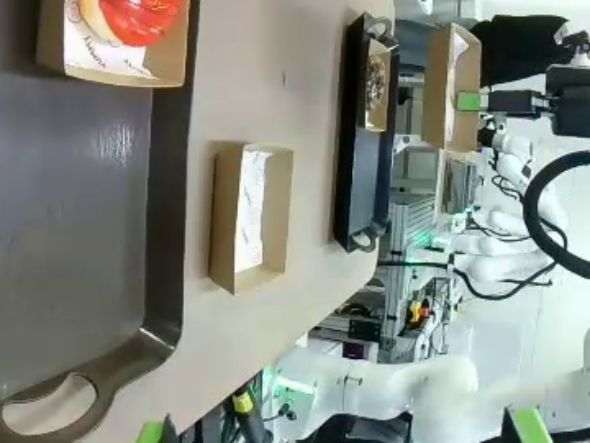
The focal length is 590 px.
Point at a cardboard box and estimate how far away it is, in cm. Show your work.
Pixel: (379, 53)
Edges: (372, 130), (379, 41)
Size in the image = sqrt((379 - 372)^2 + (130 - 41)^2) = 89 px
True size: about 15.0 cm
Depth = focal length * true size / size in the image = 590 * 15.0 / 89 = 99.4 cm
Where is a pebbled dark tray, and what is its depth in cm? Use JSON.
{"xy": [15, 192], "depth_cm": 31.3}
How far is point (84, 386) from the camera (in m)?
0.382
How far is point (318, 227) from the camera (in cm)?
86.8
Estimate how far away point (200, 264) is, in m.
0.546
